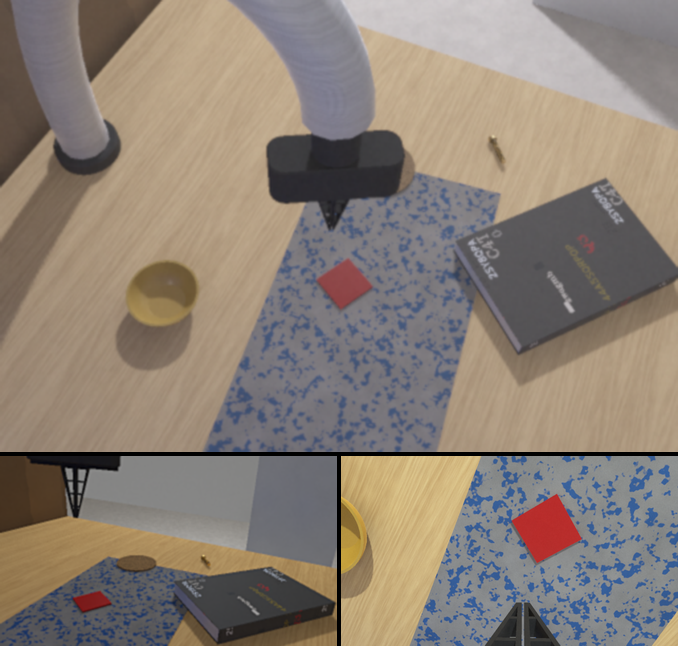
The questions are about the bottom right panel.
**Give me the depth of the tile at (546, 529). Answer in inches. Number only.**
10.4

**camera to point (527, 502) distance pls
Answer in inches. Number only.**
10.3

**How far away does point (545, 582) sit from the point where this was shot? Answer in inches. Number only.**
11.2

**Say the depth of point (632, 542). Answer in inches. Number only.**
10.3

**Going by depth from the camera, is point (559, 535) the nearer one relative to point (407, 618)?**
Yes.

